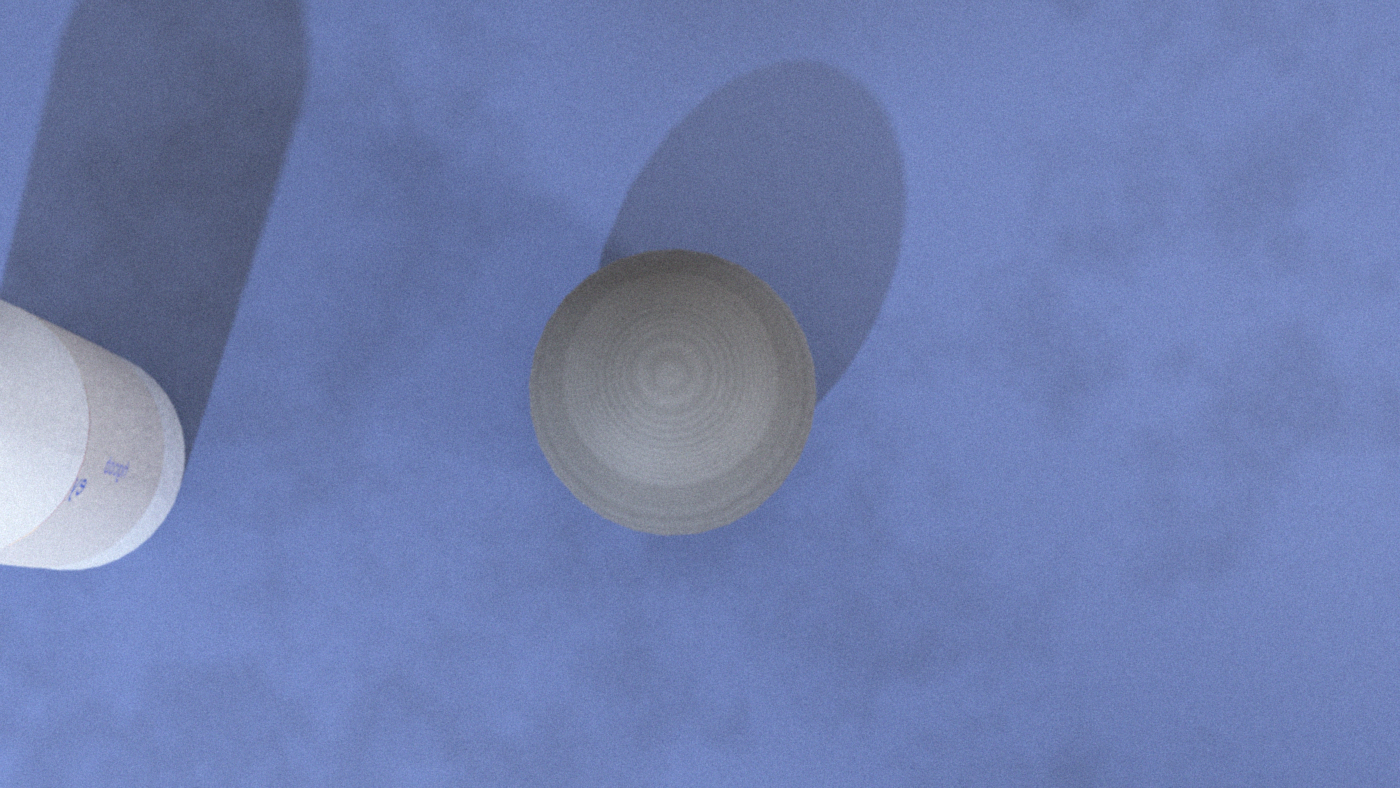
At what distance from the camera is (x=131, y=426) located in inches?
14.15

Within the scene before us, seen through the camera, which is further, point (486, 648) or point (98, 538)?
point (486, 648)

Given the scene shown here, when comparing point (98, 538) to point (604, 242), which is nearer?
point (98, 538)

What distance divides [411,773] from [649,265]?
0.11 metres

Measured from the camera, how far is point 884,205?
401 mm

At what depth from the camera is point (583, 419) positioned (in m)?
0.35

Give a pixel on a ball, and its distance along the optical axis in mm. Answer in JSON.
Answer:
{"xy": [672, 392], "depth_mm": 342}

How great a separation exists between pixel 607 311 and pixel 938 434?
83 millimetres

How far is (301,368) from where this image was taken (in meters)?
0.40

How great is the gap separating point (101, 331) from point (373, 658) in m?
0.09

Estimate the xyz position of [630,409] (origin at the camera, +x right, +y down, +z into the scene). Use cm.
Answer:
(-1.2, 0.3, 34.3)

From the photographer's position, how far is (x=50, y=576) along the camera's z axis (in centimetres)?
39.3

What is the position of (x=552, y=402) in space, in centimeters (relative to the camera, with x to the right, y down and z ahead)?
(-2.7, 0.2, 35.3)

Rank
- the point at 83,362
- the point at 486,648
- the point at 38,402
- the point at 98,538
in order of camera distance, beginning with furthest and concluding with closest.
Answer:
1. the point at 486,648
2. the point at 98,538
3. the point at 83,362
4. the point at 38,402

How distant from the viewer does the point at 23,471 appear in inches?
12.50

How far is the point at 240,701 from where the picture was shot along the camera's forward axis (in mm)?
389

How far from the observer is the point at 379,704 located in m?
0.39

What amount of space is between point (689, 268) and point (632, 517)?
1.84 inches
